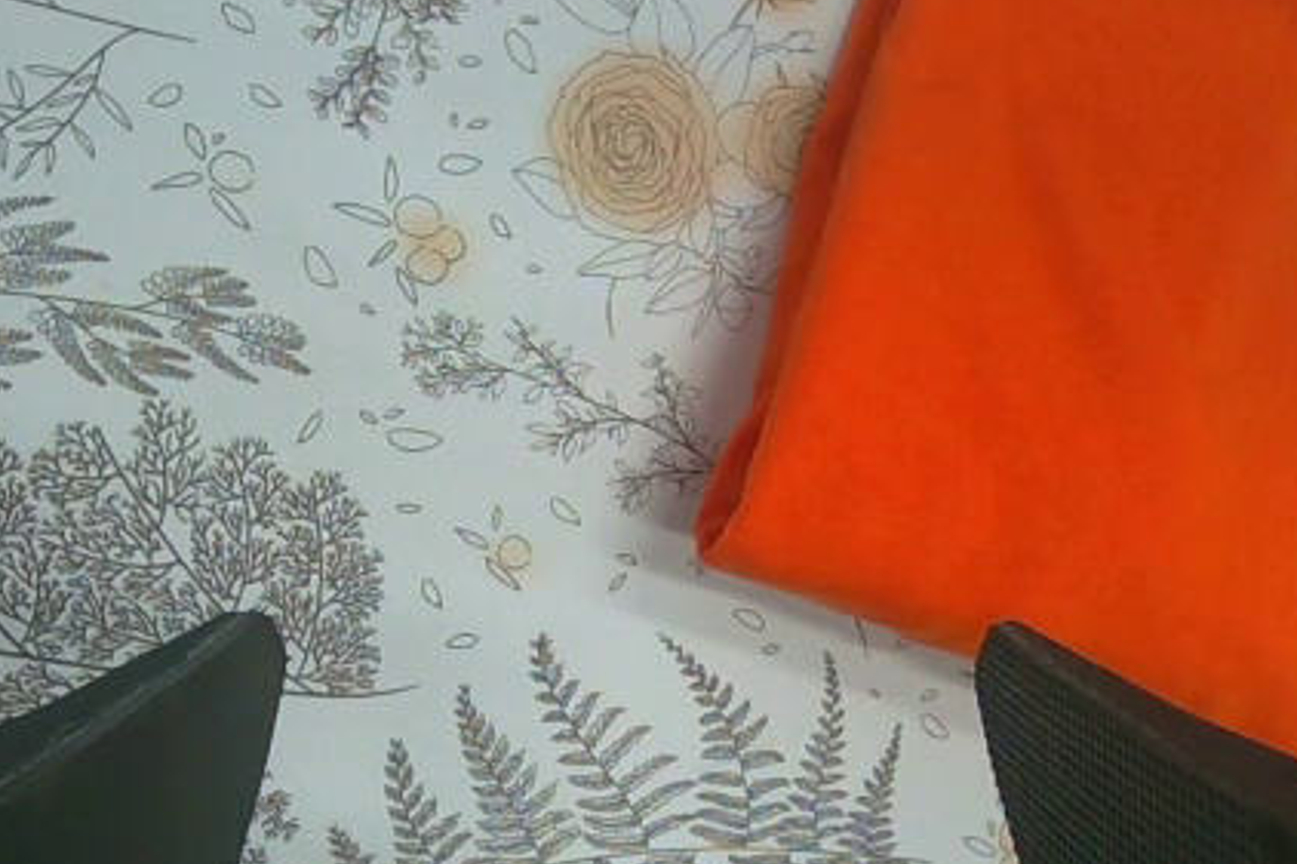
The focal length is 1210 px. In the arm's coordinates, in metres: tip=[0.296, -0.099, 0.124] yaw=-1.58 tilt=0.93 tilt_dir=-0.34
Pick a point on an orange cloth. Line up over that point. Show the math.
Orange cloth: at (1184, 262)
Going straight down, the gripper lands at: (416, 582)
Error right in the image ~ 0.173 m
Error up in the image ~ 0.074 m
Image right, in the arm's axes = (cos(yaw), sin(yaw)) = (cos(-1.58), sin(-1.58)) = (-0.009, -1.000)
Image up, in the arm's axes = (-sin(yaw), cos(yaw)) = (1.000, -0.009)
Move = error right * image right + error up * image up = 0.173 * (-0.009, -1.000) + 0.074 * (1.000, -0.009) = (0.072, -0.174) m
Goal = tip + move = (0.296, -0.099) + (0.072, -0.174) = (0.368, -0.273) m
Length of the move = sqrt(0.072**2 + (-0.174)**2) = 0.188 m
Lined up to begin with (within 0.02 m)? 0.188 >= 0.02, so no
